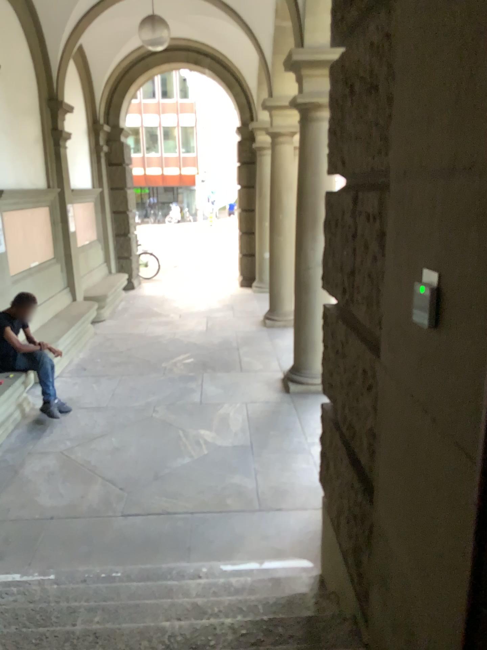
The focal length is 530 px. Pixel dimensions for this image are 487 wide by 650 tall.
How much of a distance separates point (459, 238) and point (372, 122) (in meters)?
0.82

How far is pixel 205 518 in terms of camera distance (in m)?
3.72

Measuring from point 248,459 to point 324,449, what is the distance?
200 cm

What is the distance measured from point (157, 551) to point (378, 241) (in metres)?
2.56

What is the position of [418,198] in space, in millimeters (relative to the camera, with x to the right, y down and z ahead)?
(390, -265, 1177)

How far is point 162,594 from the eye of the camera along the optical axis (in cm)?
250

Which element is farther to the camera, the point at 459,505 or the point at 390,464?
the point at 390,464

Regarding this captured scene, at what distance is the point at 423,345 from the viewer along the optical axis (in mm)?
1172

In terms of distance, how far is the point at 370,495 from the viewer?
5.66ft

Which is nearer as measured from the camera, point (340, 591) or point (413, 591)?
point (413, 591)

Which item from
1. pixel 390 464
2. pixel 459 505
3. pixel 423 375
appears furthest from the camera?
pixel 390 464

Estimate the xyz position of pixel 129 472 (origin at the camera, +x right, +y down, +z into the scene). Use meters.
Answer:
(-0.91, 1.24, 4.28)

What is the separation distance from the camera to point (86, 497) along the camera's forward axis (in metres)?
3.96

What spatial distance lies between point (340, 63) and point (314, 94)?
0.59 ft

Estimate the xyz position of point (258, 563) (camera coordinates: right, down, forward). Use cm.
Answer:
(9, 139, 301)

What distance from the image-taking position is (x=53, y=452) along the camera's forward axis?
180 inches

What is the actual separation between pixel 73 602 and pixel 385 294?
6.58 feet

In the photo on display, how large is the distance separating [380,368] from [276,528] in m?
2.38

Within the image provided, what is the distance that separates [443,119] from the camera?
1029 millimetres

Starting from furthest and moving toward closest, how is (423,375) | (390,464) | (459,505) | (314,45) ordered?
(314,45) > (390,464) > (423,375) > (459,505)

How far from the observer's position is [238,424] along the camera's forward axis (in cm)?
498

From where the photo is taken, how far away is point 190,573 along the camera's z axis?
2857mm

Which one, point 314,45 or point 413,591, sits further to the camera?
point 314,45
